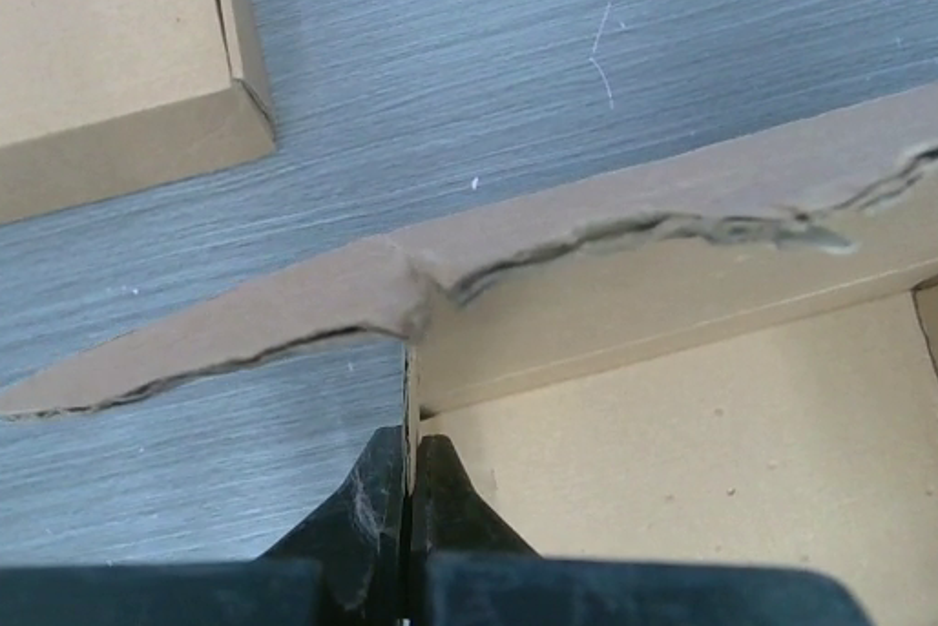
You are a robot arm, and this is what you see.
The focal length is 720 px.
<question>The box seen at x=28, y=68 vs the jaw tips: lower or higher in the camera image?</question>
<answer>In the camera image, the box seen at x=28, y=68 appears higher than the jaw tips.</answer>
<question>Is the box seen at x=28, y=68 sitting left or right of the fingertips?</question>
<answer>That's left.</answer>
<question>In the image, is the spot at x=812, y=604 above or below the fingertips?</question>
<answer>The spot at x=812, y=604 appears below the fingertips in the image.</answer>
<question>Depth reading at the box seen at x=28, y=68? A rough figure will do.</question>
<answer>The box seen at x=28, y=68 sits about 32 centimeters away.</answer>
